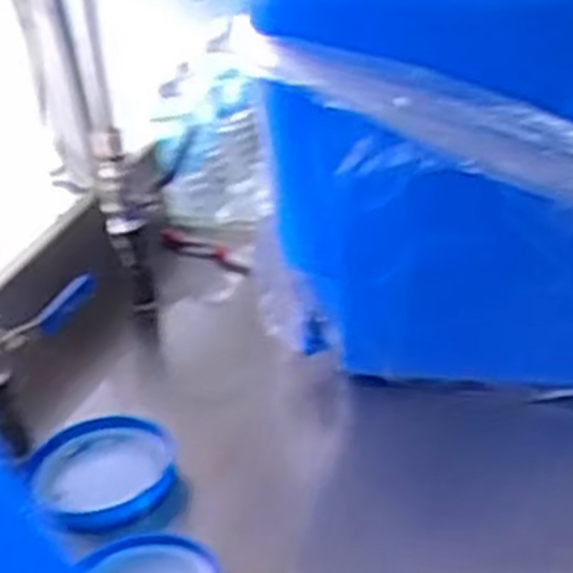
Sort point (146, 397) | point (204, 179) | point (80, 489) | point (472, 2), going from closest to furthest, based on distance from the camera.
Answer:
point (472, 2) < point (80, 489) < point (146, 397) < point (204, 179)

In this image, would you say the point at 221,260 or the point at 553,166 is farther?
the point at 221,260

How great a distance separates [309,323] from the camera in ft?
2.963

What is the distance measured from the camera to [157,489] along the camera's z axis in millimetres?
806

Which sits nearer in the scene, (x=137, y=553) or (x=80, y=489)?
(x=137, y=553)

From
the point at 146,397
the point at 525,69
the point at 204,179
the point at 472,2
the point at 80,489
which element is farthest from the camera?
the point at 204,179

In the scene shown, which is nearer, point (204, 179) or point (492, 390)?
point (492, 390)

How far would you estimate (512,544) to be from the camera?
2.813 feet

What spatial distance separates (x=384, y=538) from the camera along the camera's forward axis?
2.876 feet

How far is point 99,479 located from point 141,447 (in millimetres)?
45

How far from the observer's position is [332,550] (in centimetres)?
88.1

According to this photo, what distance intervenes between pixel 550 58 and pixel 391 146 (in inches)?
5.29

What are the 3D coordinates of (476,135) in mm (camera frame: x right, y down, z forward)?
(138, -108, 736)

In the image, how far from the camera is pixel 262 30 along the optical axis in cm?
75.1

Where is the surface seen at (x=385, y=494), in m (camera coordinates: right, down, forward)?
(0.089, 0.186, 0.881)

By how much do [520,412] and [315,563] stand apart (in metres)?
0.229

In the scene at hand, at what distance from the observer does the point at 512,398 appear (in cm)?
87.6

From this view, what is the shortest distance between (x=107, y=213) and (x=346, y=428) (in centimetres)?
31.3

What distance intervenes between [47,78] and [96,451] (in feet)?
1.443

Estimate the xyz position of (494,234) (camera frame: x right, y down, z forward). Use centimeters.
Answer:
(16.3, -4.0, 78.6)

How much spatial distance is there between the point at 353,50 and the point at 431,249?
0.170m

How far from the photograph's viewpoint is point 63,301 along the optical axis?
33.68 inches

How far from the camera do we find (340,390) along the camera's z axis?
915mm
